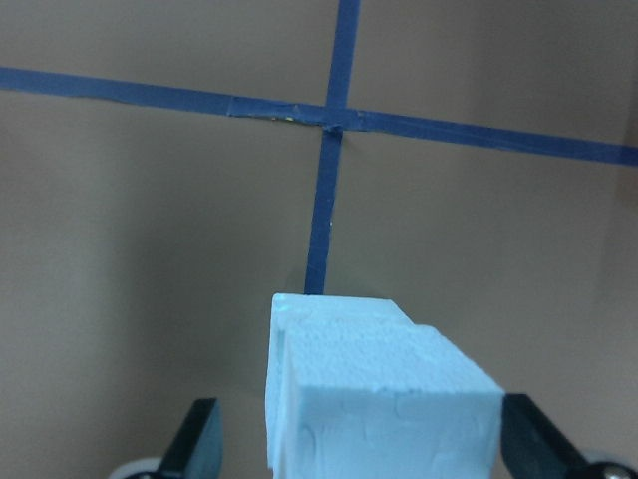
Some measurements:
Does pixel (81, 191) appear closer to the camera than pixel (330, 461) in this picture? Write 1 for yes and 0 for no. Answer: 0
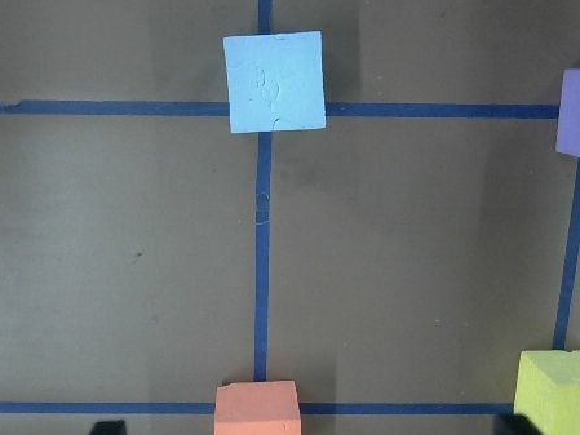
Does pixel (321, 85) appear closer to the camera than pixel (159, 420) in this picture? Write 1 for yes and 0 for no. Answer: 1
